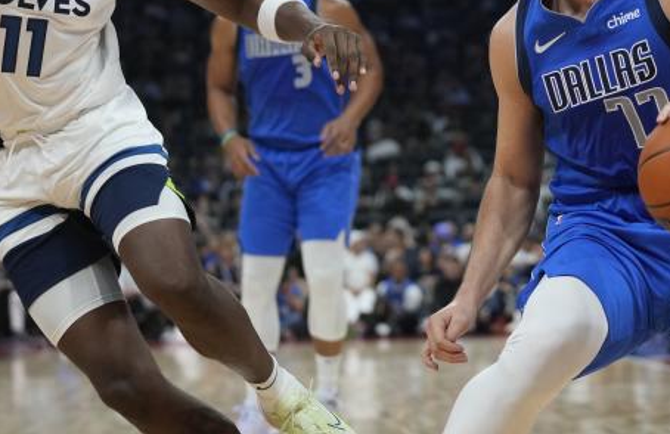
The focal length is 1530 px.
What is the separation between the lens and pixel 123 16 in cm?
2615

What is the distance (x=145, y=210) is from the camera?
3963 millimetres

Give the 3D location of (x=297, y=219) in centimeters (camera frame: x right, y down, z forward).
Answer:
(-19, 1, 783)

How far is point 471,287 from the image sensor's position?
12.1 feet

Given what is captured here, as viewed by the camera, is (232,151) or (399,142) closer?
(232,151)

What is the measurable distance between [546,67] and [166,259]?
1.07 meters

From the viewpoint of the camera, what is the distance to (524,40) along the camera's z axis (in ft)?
12.7

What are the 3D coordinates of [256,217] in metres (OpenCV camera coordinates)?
(-0.40, 0.00, 7.82)

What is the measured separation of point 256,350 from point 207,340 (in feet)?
0.45

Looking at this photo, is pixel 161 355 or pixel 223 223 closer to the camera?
pixel 161 355

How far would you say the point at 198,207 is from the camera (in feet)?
67.0

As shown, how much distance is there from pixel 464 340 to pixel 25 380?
16.8ft

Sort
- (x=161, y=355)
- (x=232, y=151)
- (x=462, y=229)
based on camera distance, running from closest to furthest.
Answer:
(x=232, y=151) → (x=161, y=355) → (x=462, y=229)

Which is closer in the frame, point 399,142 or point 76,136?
point 76,136

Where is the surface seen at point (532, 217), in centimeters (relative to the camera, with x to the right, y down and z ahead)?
(51, 0, 398)

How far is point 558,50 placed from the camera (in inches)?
150

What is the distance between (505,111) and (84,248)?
1183 mm

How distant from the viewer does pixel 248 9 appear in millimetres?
4332

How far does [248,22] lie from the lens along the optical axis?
172 inches

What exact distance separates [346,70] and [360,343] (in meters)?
13.2

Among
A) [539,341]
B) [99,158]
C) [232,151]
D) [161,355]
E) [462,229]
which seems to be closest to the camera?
[539,341]

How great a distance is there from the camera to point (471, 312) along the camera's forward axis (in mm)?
3606

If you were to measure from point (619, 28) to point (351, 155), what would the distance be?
4203 mm
